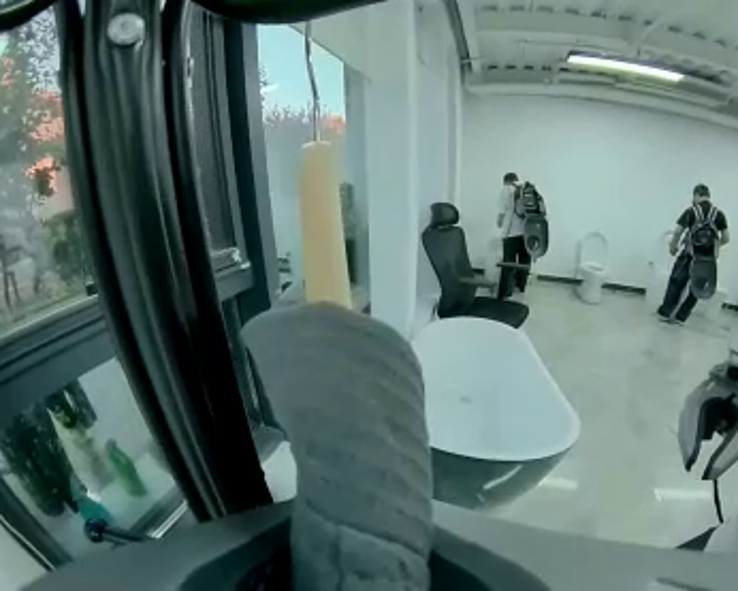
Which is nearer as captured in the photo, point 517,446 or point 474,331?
point 517,446

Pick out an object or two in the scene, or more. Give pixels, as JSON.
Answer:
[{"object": "coat rack", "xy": [152, 118]}, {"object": "grey robe", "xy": [350, 440]}, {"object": "wooden hanger", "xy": [323, 222]}]

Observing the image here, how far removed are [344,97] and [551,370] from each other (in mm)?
2170

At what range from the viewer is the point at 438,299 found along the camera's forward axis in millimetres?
2236

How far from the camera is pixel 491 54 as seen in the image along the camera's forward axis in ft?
10.266

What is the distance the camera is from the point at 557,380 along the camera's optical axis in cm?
203.1

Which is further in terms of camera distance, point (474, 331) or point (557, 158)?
point (557, 158)

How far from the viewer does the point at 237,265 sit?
79.4cm

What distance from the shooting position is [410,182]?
1434 mm

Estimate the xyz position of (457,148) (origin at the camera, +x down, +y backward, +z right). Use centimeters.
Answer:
(-133.8, -279.9, 79.4)

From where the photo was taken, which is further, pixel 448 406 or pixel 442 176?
pixel 442 176

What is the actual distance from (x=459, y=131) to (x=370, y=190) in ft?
6.446

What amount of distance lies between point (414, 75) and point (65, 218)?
1418 mm

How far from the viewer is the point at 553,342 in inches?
98.31

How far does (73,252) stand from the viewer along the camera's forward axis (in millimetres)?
447

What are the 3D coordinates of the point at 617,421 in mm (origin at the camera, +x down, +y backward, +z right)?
(726, -1617, 1544)

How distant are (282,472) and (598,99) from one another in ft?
14.872

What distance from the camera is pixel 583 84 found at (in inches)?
120.30
